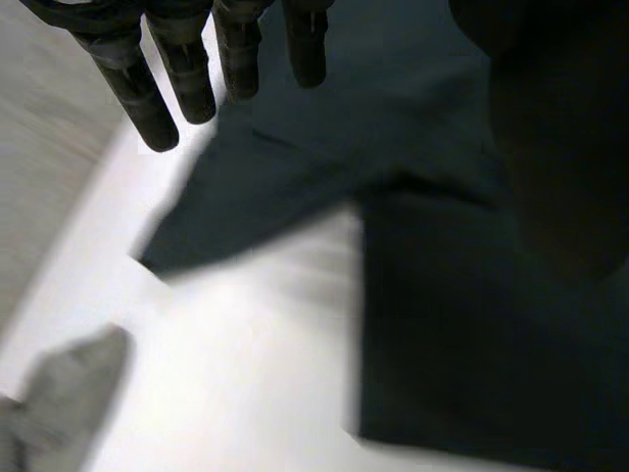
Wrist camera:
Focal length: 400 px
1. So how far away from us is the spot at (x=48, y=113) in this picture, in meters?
Approximately 0.619 meters.
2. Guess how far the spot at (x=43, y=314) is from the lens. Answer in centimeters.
Approximately 54.7 centimeters.
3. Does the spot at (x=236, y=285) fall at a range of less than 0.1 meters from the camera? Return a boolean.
False
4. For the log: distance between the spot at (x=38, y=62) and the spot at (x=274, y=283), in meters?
Approximately 0.572 meters.
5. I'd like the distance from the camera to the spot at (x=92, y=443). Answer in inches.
Approximately 13.4 inches.
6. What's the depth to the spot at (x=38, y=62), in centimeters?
Approximately 60.2 centimeters.
